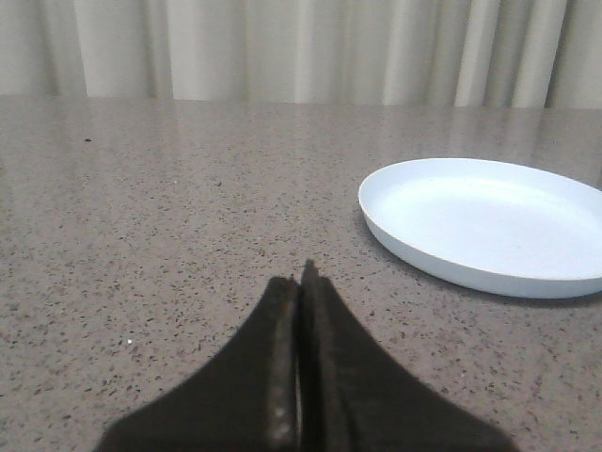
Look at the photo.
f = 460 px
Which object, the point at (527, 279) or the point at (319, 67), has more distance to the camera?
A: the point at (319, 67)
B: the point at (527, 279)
A
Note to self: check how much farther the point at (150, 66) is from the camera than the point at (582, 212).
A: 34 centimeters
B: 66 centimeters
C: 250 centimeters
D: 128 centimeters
A
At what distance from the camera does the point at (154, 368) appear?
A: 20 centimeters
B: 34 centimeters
A
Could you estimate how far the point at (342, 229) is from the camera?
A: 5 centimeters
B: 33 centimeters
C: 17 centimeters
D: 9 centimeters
B
